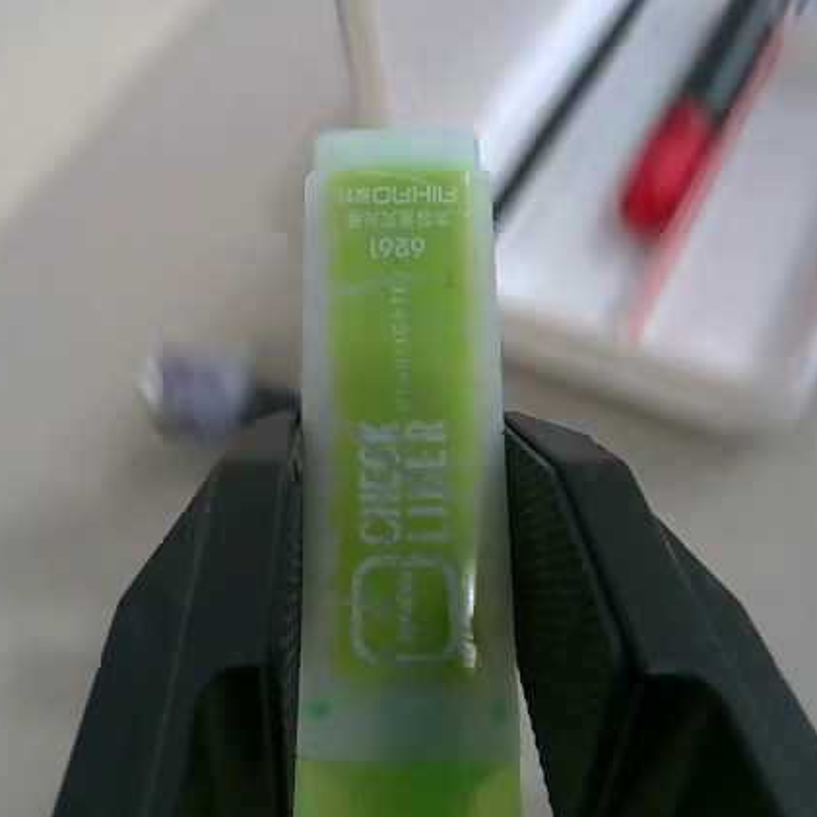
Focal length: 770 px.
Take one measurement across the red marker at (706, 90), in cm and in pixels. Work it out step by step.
Physical size ~ 1.7 cm
Opposite edges: (686, 79), (735, 106)
Apparent size = sqrt((735 - 686)**2 + (106 - 79)**2) = 56 px
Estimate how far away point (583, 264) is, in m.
0.197
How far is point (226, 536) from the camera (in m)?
0.069
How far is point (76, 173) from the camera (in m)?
0.276
